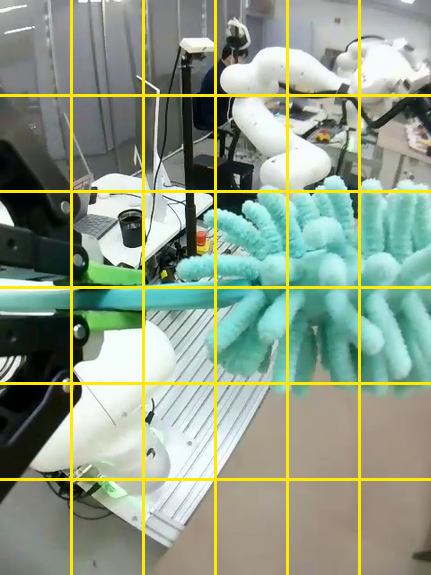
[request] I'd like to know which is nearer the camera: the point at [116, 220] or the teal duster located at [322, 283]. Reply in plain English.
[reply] Closer: the teal duster located at [322, 283]
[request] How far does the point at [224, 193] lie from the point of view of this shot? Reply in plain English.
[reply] Somewhere near 233.5 centimetres.
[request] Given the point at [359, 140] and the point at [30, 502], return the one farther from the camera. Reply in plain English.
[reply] It's the point at [359, 140].
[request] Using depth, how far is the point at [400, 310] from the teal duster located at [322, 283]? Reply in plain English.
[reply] It comes to 2.7 centimetres.
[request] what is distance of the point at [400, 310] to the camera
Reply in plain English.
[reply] 8.7 centimetres.
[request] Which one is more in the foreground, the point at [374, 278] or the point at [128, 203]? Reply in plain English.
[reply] Going with the point at [374, 278].
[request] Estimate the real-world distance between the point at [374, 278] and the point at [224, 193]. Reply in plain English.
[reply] It's about 235.5 centimetres.
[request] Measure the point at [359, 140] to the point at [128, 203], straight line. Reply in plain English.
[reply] 196.4 centimetres
